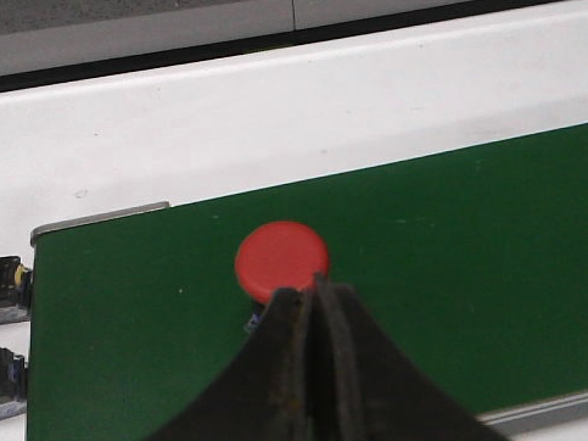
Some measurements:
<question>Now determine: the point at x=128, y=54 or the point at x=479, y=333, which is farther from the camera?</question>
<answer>The more distant is the point at x=128, y=54.</answer>
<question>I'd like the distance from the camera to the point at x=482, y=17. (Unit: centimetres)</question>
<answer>Roughly 50.2 centimeters.</answer>
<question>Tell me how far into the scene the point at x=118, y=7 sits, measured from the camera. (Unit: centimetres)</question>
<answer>That's 44.2 centimeters.</answer>
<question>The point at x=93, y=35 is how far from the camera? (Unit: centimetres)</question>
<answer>The camera is 46.6 centimeters from the point at x=93, y=35.</answer>
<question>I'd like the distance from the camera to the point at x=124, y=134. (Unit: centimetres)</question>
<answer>Approximately 46.2 centimeters.</answer>
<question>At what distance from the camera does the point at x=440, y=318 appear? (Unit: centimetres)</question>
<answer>The point at x=440, y=318 sits about 30.1 centimeters away.</answer>
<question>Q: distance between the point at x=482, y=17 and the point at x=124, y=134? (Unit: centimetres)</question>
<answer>The distance is about 31.4 centimeters.</answer>
